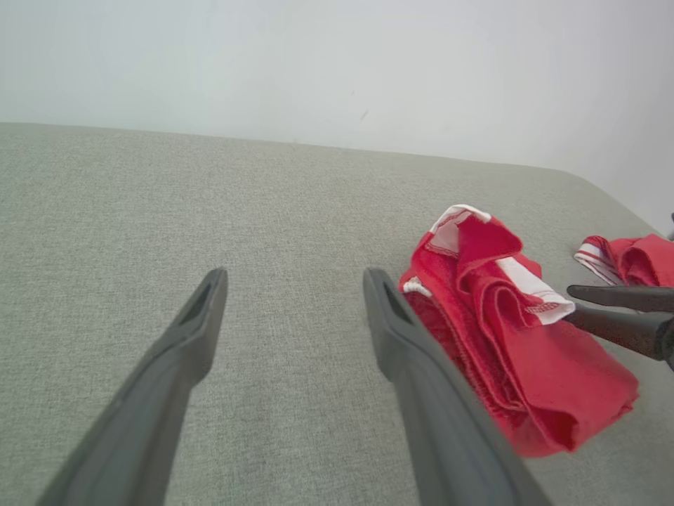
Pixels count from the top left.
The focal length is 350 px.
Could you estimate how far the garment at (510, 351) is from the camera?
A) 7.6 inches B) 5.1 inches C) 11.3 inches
A)
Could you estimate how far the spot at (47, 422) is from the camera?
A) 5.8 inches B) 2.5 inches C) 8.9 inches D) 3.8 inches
A)
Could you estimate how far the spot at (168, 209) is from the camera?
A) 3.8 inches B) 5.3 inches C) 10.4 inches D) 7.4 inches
C)
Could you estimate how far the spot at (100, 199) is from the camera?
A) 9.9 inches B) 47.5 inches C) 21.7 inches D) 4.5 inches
A)
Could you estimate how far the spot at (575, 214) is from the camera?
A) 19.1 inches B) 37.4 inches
A)
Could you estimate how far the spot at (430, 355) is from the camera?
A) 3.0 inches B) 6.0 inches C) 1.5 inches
A)
